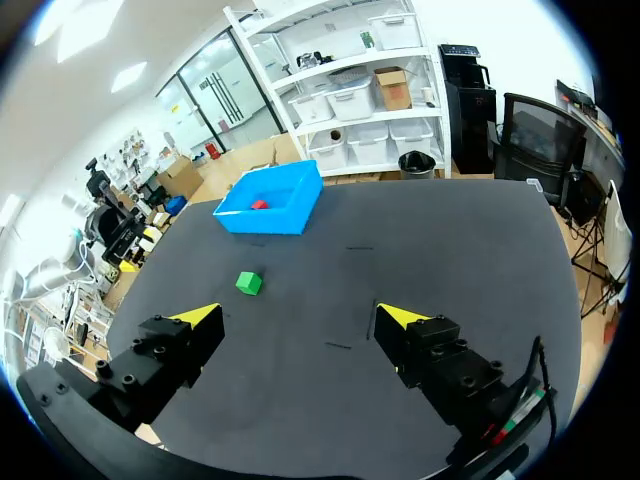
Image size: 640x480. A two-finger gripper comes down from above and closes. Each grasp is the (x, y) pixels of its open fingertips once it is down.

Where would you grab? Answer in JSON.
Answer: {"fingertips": [[243, 304], [260, 267]]}

